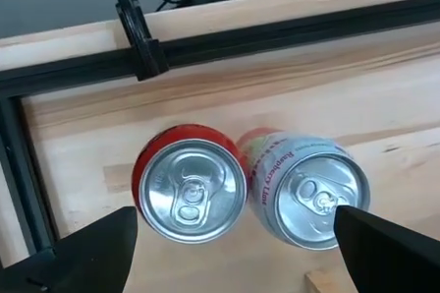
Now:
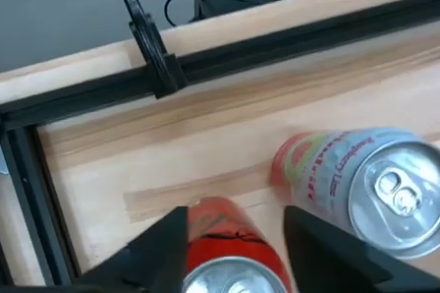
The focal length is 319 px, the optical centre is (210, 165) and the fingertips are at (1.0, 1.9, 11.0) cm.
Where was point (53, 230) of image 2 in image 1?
[34, 196]
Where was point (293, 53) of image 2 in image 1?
[269, 47]
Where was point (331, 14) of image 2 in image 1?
[308, 13]
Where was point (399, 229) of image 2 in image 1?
[319, 224]
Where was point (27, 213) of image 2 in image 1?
[10, 179]
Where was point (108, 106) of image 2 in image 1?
[91, 84]
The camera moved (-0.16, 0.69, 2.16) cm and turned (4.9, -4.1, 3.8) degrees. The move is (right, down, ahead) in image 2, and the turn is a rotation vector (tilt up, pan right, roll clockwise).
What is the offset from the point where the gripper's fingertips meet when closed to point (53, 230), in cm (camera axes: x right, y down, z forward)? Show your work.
Same point in image 1: (34, 196)
Lens distortion: small
Corrected for the turn = (34, 196) rotated by (-4.9, 4.1, -3.8) degrees = (64, 233)
Disparity in x = 64 − 53 = 11 px
Pixels from centre = 64 − 210 = -146 px
Depth = (focal length × move right − pixels from centre × move ahead) / disparity = (319 × (-0.16) − (-146) × 2.16) / 11 = (-51.04 − (-315.36)) / 11 = 264.32 / 11 = 24.0 cm
Right of the camera = (x − centre x) × depth / focal length = (53 − 210) × 24.0 / 319 = -11.8 cm
Down from the camera = (y − centre y) × depth / focal length = (230 − 165) × 24.0 / 319 = 4.9 cm
Offset = (right, down, depth) − fingertips = (-11.8, 4.9, 24.0) − (1.0, 1.9, 11.0) = (-12.8, 3.0, 13.0) cm
Between the fingers? no
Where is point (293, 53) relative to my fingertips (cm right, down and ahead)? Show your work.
Same point in image 1: (269, 47)
Lens distortion: small
Corrected for the turn = (269, 47) rotated by (-4.9, 4.1, -3.8) degrees = (284, 71)
Disparity in y = 71 − 53 = 18 px
Pixels from centre = 71 − 165 = -94 px
Depth = (focal length × move down − pixels from centre × move ahead) / disparity = (319 × 0.69 − (-94) × 2.16) / 18 = (220.11 − (-203.04)) / 18 = 423.15 / 18 = 23.5 cm
Right of the camera = (x − centre x) × depth / focal length = (293 − 210) × 23.5 / 319 = 6.1 cm
Down from the camera = (y − centre y) × depth / focal length = (53 − 165) × 23.5 / 319 = -8.3 cm
Offset = (right, down, depth) − fingertips = (6.1, -8.3, 23.5) − (1.0, 1.9, 11.0) = (5.1, -10.2, 12.5) cm
Between the fingers? no
